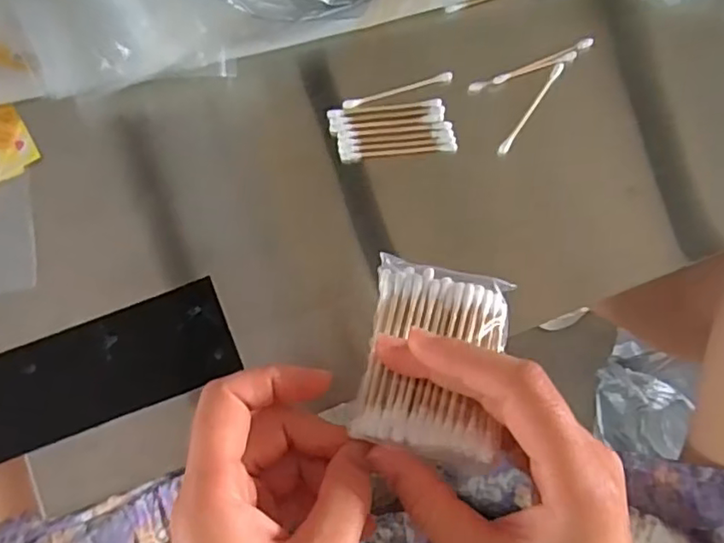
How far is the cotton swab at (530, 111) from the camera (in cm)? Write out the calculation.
Endpoints: (562, 62), (499, 155)
Physical size ~ 7.1 cm
Apparent size = sqrt((562 - 499)**2 + (155 - 62)**2) = 112 px
Focal length ~ 610 px
Distance = focal length * physical size / apparent size = 610 * 7.1 / 112 = 38.7 cm
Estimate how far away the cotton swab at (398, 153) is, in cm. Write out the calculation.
Endpoints: (340, 158), (457, 146)
Physical size ~ 7.4 cm
Apparent size = sqrt((457 - 340)**2 + (158 - 146)**2) = 118 px
Distance = focal length * physical size / apparent size = 610 * 7.4 / 118 = 38.3 cm
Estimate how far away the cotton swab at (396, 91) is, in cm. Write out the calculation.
Endpoints: (342, 104), (453, 76)
Physical size ~ 7.2 cm
Apparent size = sqrt((453 - 342)**2 + (104 - 76)**2) = 114 px
Distance = focal length * physical size / apparent size = 610 * 7.2 / 114 = 38.5 cm
